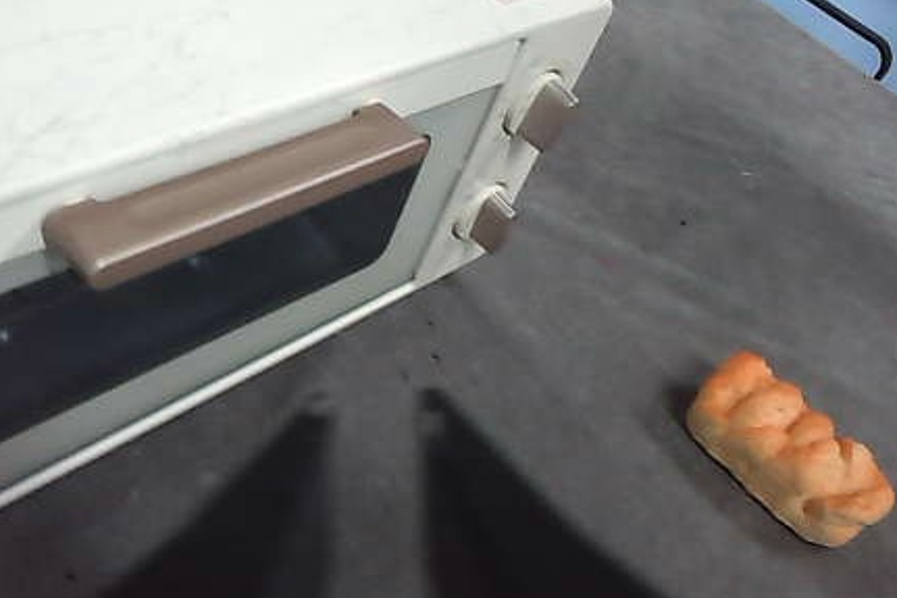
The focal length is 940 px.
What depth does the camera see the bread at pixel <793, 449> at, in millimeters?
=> It's about 489 mm away.
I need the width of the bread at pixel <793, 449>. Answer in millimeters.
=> About 57 mm.
